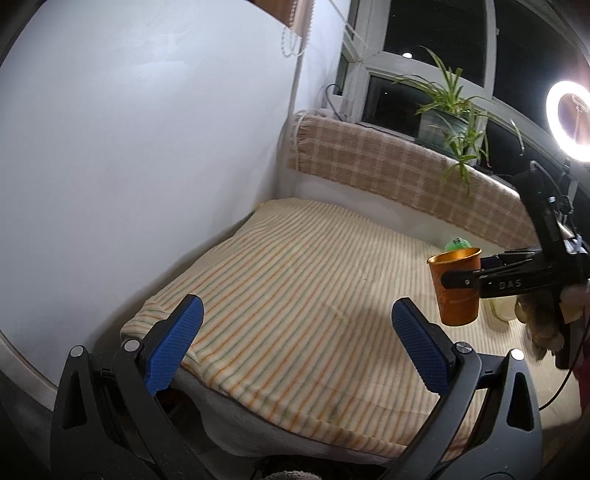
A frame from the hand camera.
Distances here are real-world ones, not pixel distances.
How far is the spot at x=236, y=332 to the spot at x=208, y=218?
0.22 metres
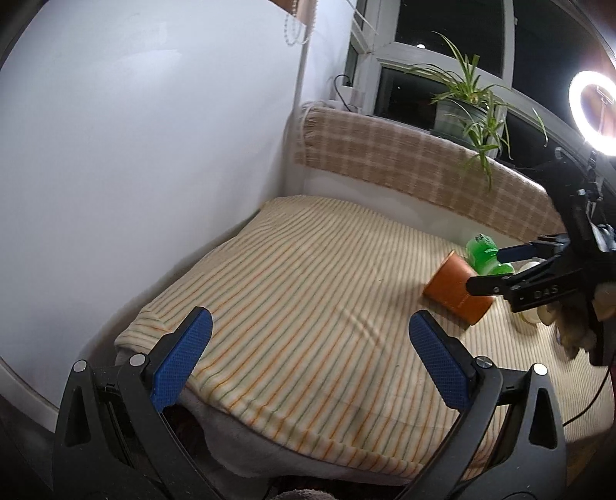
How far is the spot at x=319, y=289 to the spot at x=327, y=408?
0.14 metres
